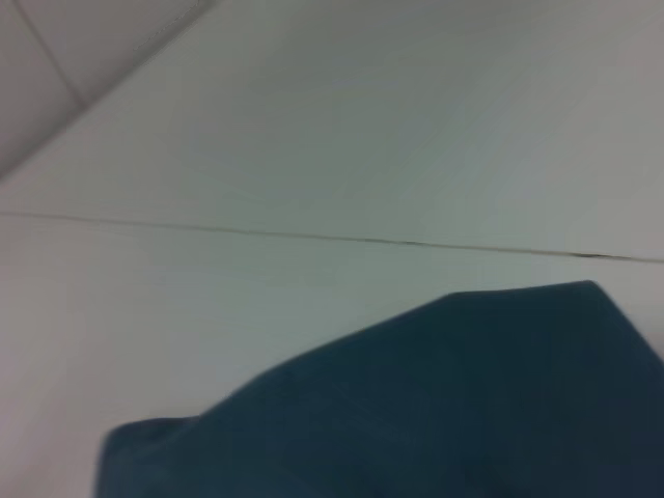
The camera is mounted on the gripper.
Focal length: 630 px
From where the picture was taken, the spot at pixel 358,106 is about 581 mm away.
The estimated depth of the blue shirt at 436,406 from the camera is 302 mm.
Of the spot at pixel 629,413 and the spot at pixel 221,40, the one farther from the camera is the spot at pixel 221,40.
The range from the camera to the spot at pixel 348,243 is 430 mm.
